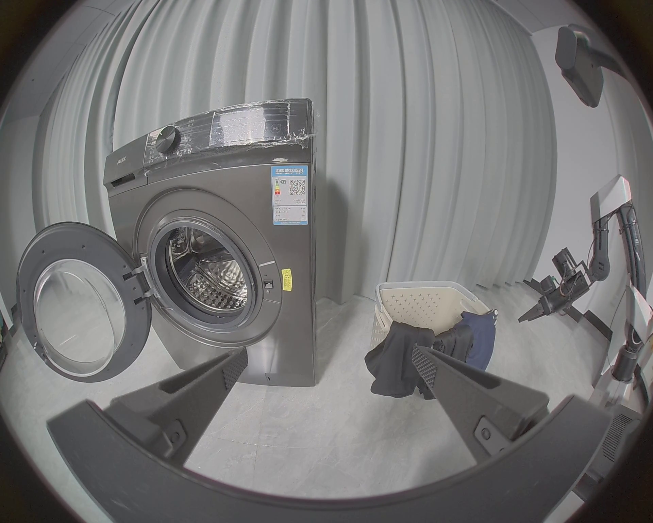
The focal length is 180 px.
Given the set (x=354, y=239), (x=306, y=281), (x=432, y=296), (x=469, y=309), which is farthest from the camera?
(x=354, y=239)

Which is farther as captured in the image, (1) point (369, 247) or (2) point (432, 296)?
(1) point (369, 247)

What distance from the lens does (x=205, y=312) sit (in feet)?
1.598

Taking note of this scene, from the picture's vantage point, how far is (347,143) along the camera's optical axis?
720 millimetres

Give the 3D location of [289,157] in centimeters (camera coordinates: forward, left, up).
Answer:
(28.1, 6.5, 18.2)

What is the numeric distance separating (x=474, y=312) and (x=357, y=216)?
0.682m

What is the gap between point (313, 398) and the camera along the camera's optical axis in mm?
540

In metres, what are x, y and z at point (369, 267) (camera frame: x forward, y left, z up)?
(1.026, -0.255, -0.041)

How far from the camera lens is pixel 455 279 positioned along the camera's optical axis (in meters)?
1.058

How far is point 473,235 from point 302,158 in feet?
4.284

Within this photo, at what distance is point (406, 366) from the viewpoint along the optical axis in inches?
15.26

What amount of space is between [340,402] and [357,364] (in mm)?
189

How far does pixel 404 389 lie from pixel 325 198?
2.802 feet

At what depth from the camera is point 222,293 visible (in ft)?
2.008

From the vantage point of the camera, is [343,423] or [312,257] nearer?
[312,257]

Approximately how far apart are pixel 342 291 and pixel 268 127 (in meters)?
0.886

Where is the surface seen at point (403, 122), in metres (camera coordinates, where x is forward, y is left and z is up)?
(0.668, -0.368, 0.664)

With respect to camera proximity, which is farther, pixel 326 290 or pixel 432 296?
pixel 326 290

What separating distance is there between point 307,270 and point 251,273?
0.422 feet

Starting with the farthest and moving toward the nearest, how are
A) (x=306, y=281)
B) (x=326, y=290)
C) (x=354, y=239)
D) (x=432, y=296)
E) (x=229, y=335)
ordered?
1. (x=326, y=290)
2. (x=354, y=239)
3. (x=432, y=296)
4. (x=229, y=335)
5. (x=306, y=281)

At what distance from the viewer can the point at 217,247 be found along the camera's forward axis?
0.656 m

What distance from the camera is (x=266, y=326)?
17.18 inches

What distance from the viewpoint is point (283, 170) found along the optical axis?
29.1cm
